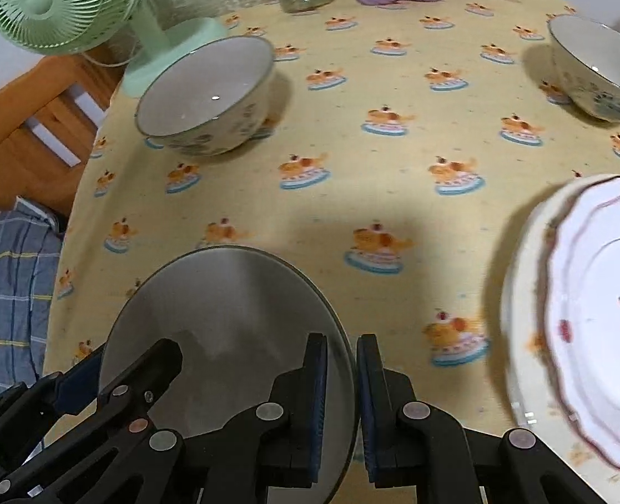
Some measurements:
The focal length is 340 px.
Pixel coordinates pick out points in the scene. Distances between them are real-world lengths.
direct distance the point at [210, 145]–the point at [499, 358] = 9.6 in
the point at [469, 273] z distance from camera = 7.8 in
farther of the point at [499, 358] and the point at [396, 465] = the point at [499, 358]
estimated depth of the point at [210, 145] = 9.5 in
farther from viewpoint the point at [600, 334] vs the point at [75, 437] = the point at [600, 334]
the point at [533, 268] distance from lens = 5.9 in
